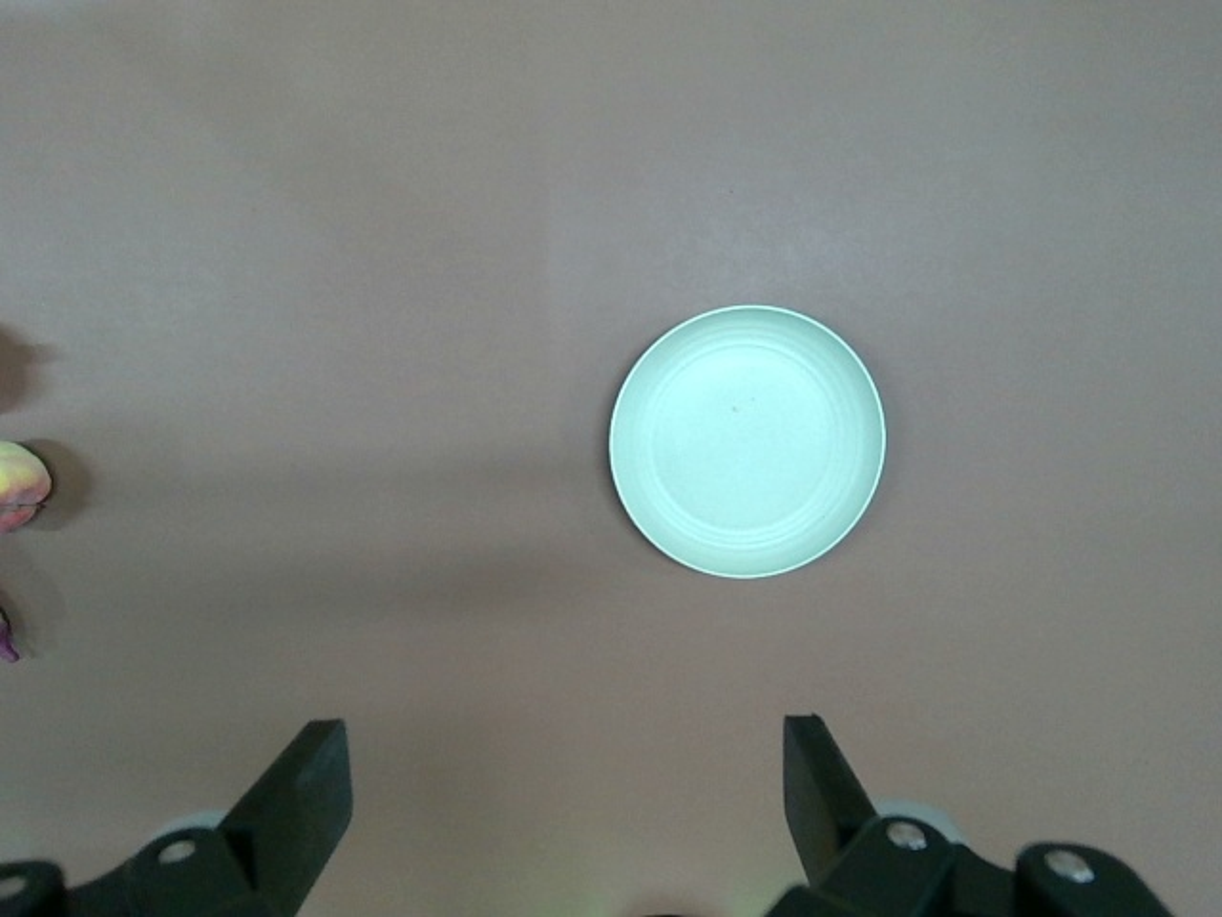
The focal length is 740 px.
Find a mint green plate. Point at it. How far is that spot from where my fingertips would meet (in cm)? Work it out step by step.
Where the fingertips would meet: at (567, 730), depth ≈ 16.4 cm
Mint green plate: at (749, 434), depth ≈ 61.4 cm
Forward = object depth − fingertip depth = 61.4 − 16.4 = 45.0 cm
Right of the fingertips ≈ 12.2 cm
Down from the fingertips ≈ -8.2 cm
Total distance = √(forward² + right² + down²) = √(45.0² + 12.2² + (-8.2)²) = 47.3 cm
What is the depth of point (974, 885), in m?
0.099
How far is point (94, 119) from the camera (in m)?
0.595
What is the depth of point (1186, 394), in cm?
60.2
